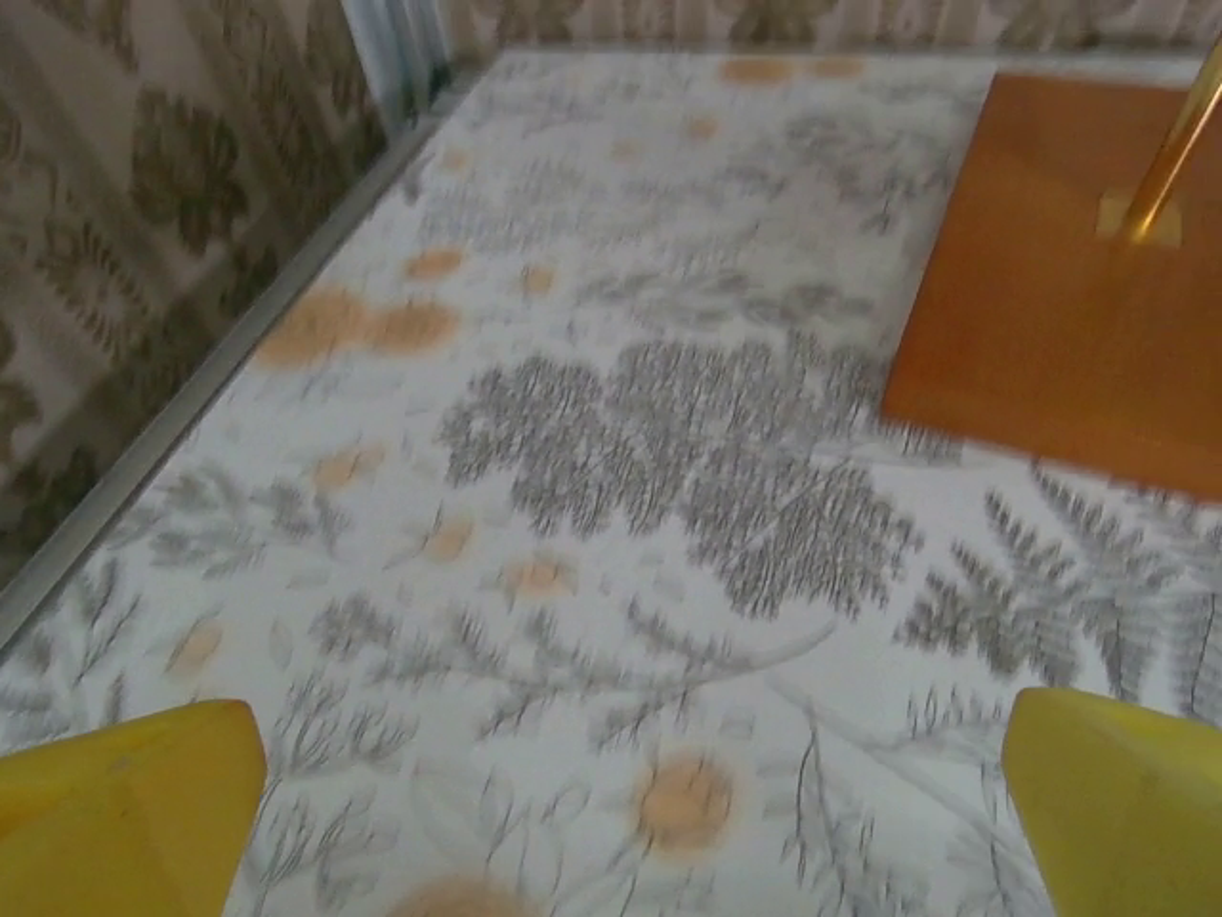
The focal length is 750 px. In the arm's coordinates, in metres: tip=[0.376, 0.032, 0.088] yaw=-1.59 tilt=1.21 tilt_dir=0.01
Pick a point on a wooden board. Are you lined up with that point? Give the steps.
Wooden board: pixel (1058, 342)
Where the gripper would land if lowered straight down: (656, 884)
Error right in the image ≈ 0.122 m
Error up in the image ≈ 0.130 m
Image right, in the arm's axes = (cos(yaw), sin(yaw)) = (cos(-1.59), sin(-1.59)) = (-0.019, -1.000)
Image up, in the arm's axes = (-sin(yaw), cos(yaw)) = (1.000, -0.019)
Move = error right · image right + error up · image up = 0.122 · (-0.019, -1.000) + 0.130 · (1.000, -0.019) = (0.128, -0.124) m
Target = tip + move = (0.376, 0.032) + (0.128, -0.124) = (0.504, -0.092) m
Length of the move = √(0.128² + (-0.124)²) = 0.178 m
Lined up (within 0.02 m)? 0.178 ≥ 0.02, so no
